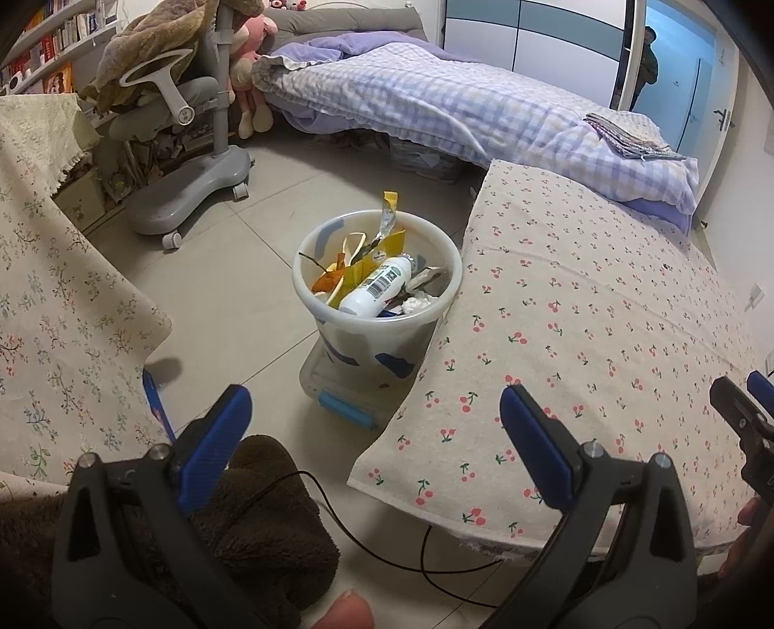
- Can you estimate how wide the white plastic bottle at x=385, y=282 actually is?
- 3.3 cm
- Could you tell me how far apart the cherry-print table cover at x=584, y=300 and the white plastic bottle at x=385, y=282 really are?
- 22.6 cm
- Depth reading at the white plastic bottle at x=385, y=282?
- 30.8 cm
